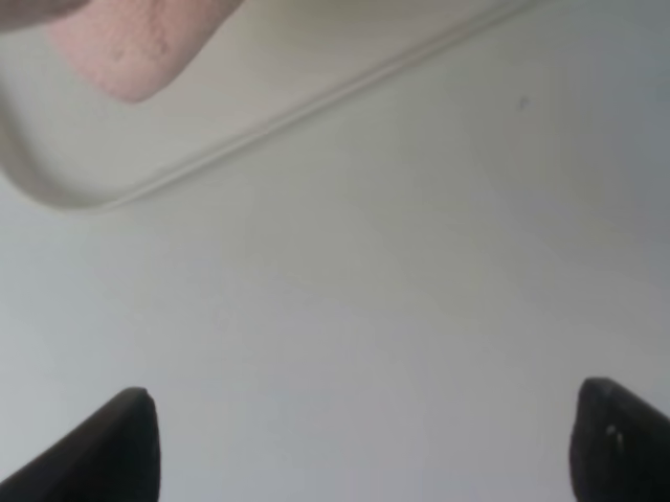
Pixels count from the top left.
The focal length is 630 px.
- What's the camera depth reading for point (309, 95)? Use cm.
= 25.6
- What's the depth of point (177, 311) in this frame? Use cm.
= 25.2
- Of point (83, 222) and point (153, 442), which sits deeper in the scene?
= point (83, 222)
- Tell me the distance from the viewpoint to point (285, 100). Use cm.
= 25.6
